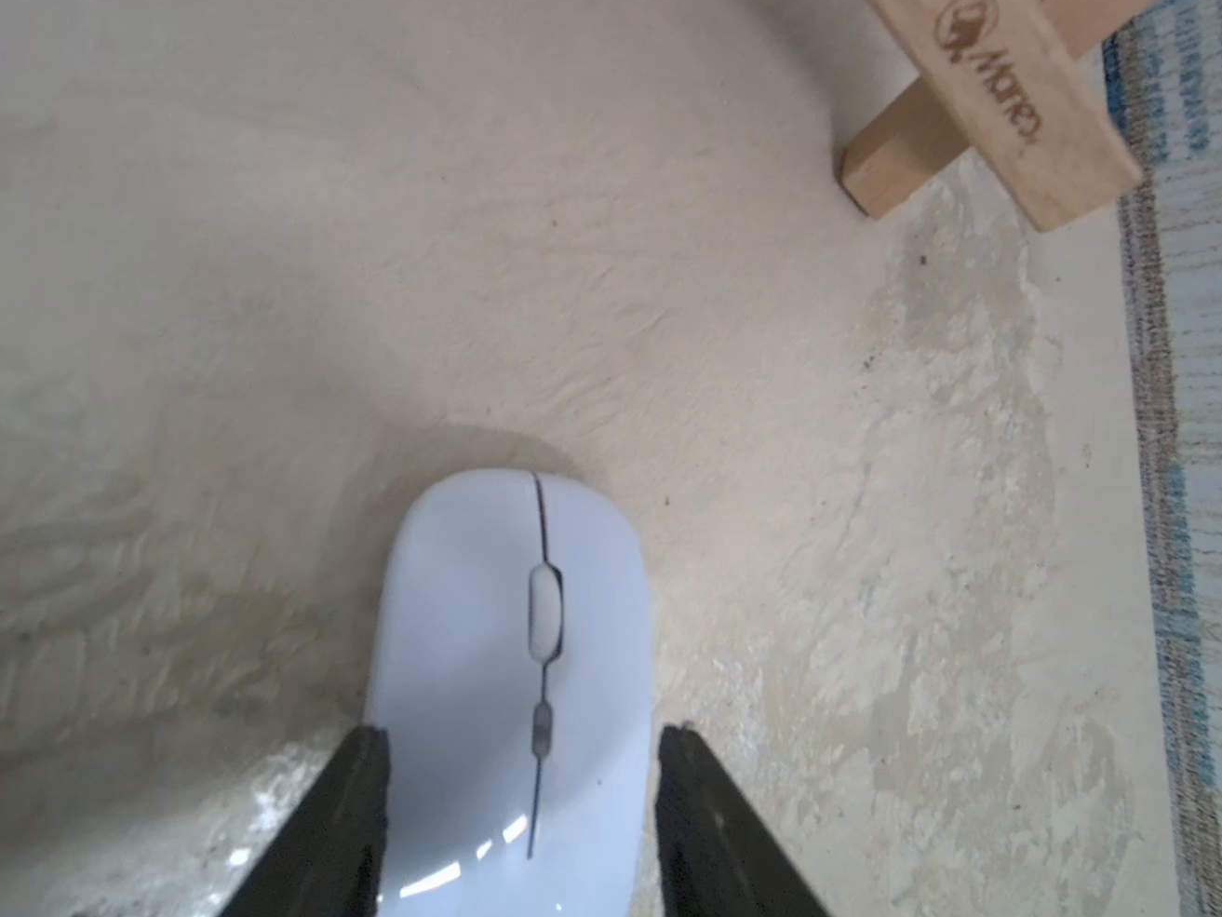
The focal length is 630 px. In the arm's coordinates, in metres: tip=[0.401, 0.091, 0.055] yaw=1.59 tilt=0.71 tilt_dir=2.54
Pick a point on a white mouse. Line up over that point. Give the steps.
White mouse: at (503, 596)
Spot straight below the gripper: (492, 737)
Offset right in the picture ~ 0.003 m
Offset up in the picture ~ 0.022 m
Picture right, in the arm's axes = (cos(yaw), sin(yaw)) = (cos(1.59), sin(1.59)) = (-0.019, 1.000)
Picture up, in the arm's axes = (-sin(yaw), cos(yaw)) = (-1.000, -0.019)
Move = offset right * picture right + offset up * picture up = 0.003 * (-0.019, 1.000) + 0.022 * (-1.000, -0.019) = (-0.022, 0.003) m
Goal = tip + move = (0.401, 0.091) + (-0.022, 0.003) = (0.379, 0.094) m
Distance to move = sqrt((-0.022)**2 + 0.003**2) = 0.022 m
Lined up to begin with (within 0.02 m)? 0.022 >= 0.02, so no
